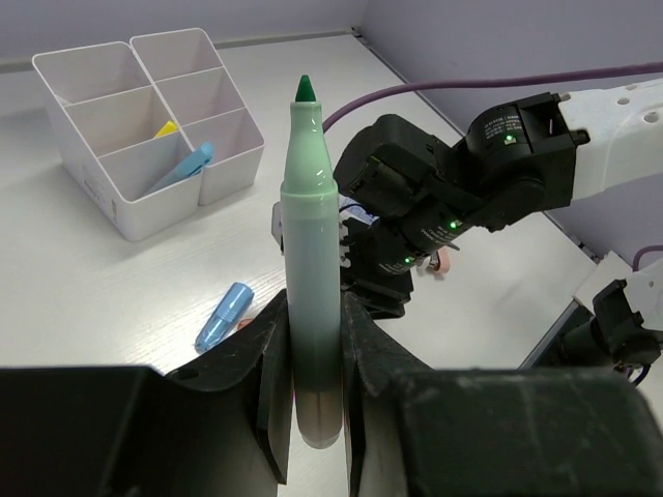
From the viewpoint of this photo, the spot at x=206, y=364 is 8.0 centimeters away.
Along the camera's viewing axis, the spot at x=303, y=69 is 75.0 centimeters out.
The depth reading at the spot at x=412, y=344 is 49.7 centimeters.
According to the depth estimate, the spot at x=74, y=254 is 41.8 centimeters from the camera.
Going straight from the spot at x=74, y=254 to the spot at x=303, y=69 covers 52.2 centimeters.
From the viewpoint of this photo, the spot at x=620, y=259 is 74.3 centimeters away.
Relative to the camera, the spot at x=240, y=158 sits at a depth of 48.2 centimeters.
